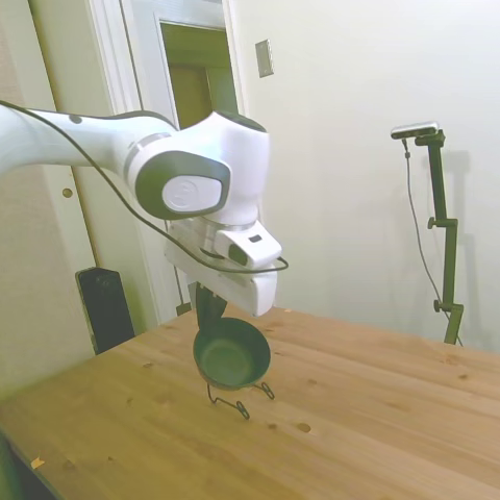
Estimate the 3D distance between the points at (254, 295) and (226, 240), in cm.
8.5
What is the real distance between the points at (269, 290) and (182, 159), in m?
0.21
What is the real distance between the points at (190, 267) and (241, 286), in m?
0.10
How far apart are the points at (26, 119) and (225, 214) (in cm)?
23.9
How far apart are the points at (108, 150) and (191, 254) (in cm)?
18.5
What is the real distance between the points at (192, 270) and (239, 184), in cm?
18.4
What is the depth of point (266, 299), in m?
0.57
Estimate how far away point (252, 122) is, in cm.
50.2
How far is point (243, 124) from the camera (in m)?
0.49
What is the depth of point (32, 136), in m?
0.46
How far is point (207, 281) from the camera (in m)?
0.62
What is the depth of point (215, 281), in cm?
60.6
